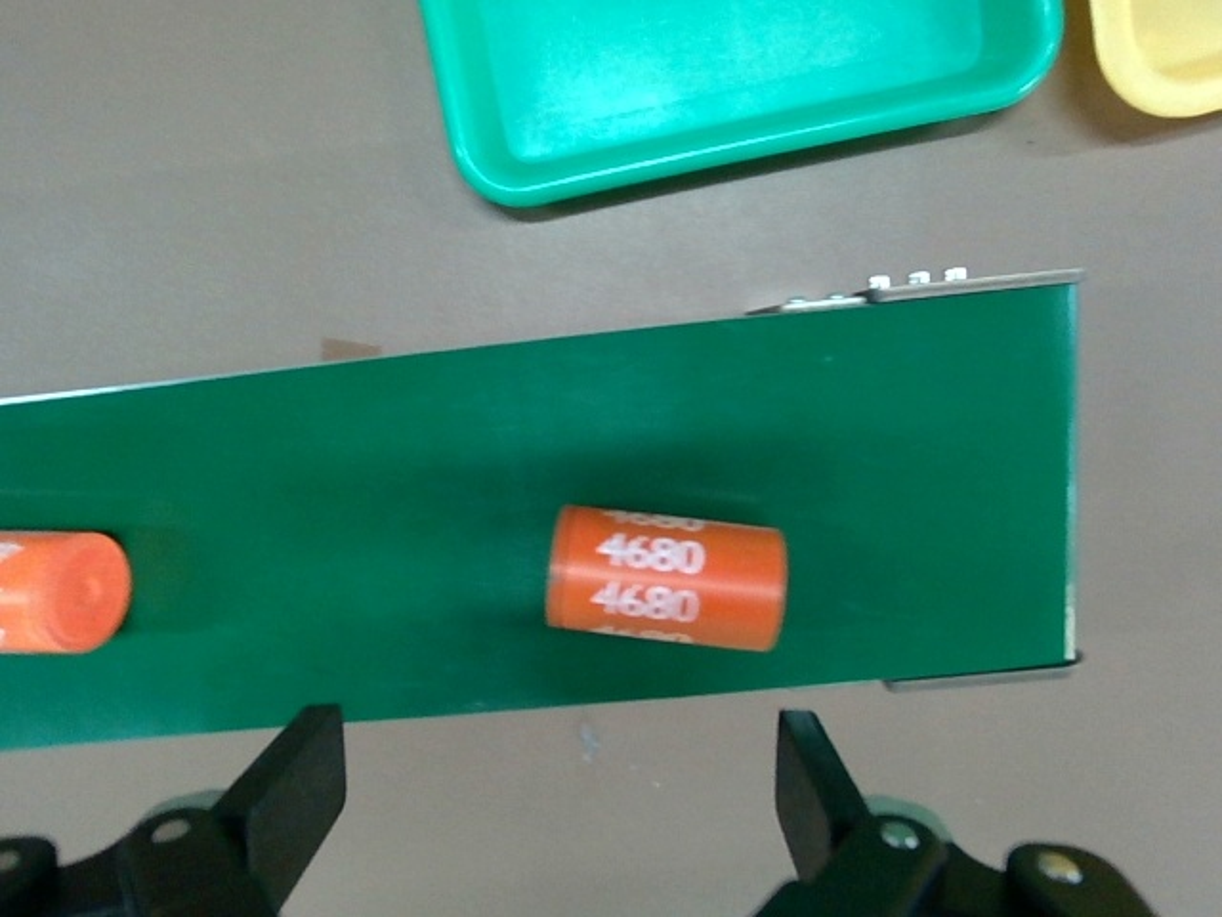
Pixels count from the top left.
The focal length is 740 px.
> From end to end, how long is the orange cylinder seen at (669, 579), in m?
around 0.080 m
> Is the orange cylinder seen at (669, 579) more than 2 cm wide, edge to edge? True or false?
true
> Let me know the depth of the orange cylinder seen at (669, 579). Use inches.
around 9.8 in
